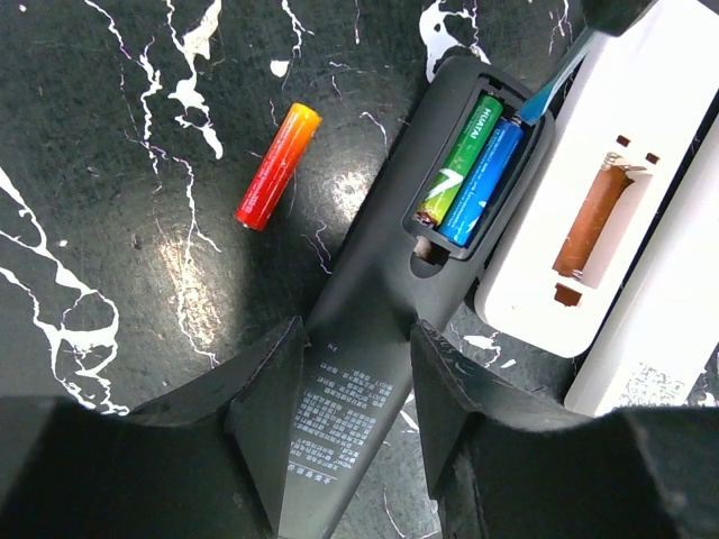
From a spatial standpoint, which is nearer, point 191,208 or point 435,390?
point 435,390

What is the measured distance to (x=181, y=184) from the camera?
0.146 m

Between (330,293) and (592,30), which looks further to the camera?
(330,293)

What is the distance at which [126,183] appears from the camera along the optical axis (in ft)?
0.469

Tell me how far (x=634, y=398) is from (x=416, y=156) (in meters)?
0.126

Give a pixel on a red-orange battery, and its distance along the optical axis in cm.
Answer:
(278, 165), 14.2 cm

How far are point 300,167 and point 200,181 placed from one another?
34 millimetres

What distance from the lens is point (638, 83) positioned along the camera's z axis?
0.488 feet

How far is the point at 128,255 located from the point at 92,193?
2.3 cm

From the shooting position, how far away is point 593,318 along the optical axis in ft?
0.529

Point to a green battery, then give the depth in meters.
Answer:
(458, 163), 0.141 meters

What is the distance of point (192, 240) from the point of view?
150mm

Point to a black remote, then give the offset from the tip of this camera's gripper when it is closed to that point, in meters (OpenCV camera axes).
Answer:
(371,337), offset (0.005, 0.002, 0.001)

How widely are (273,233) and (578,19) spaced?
0.136 meters

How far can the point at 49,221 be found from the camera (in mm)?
141

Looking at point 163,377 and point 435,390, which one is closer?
point 435,390

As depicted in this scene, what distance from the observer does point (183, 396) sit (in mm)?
81

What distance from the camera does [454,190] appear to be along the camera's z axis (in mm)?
143

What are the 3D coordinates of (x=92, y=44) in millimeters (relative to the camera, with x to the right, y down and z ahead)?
(-83, -71, 134)

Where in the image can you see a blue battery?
(481,185)

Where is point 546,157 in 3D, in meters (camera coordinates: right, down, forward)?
(0.064, -0.040, 0.151)
